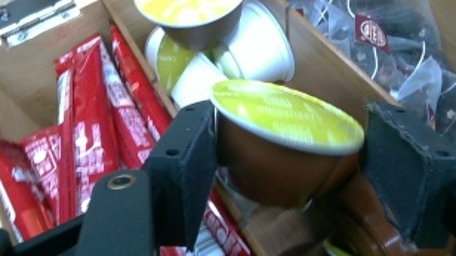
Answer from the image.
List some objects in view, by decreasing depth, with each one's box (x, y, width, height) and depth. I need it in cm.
- tea bag: [317, 4, 37, 52]; 15.5 cm
- tea bag: [349, 41, 57, 51]; 14.9 cm
- red sachet: [111, 25, 61, 116]; 14.8 cm
- tea bag: [392, 56, 51, 73]; 13.4 cm
- red sachet: [101, 49, 54, 120]; 12.9 cm
- red sachet: [19, 126, 42, 96]; 12.5 cm
- red sachet: [56, 34, 64, 189]; 12.1 cm

